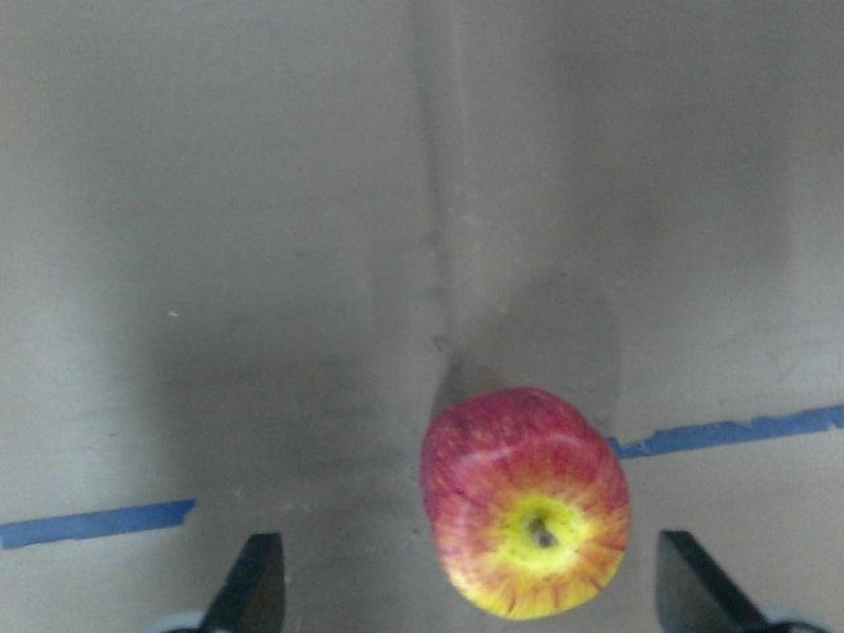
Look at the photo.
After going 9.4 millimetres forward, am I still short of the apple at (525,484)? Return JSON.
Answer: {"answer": true}
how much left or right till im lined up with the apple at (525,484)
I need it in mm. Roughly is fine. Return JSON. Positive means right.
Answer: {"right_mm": 17}
